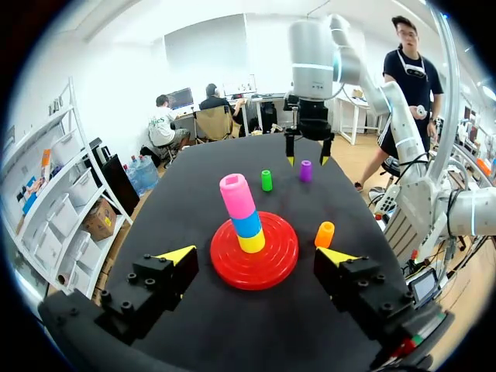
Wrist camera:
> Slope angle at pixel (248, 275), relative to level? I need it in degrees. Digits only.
4
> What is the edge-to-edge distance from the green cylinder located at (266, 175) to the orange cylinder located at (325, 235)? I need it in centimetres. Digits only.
19.5
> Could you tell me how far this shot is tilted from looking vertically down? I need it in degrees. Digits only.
54
